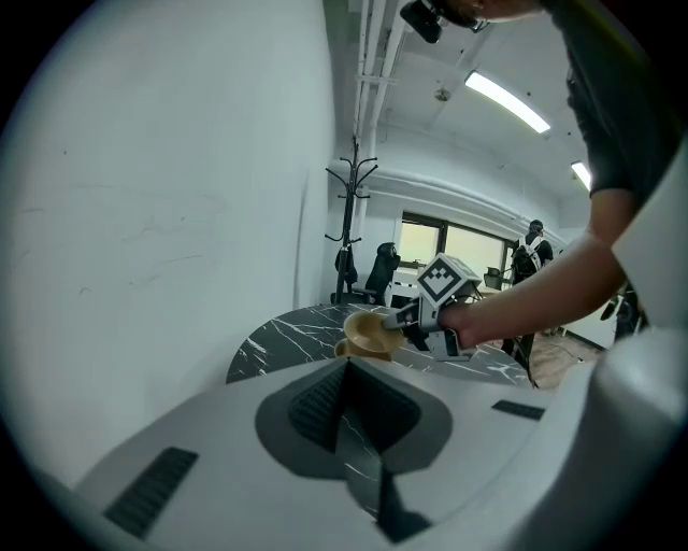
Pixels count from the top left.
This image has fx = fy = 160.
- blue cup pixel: not found
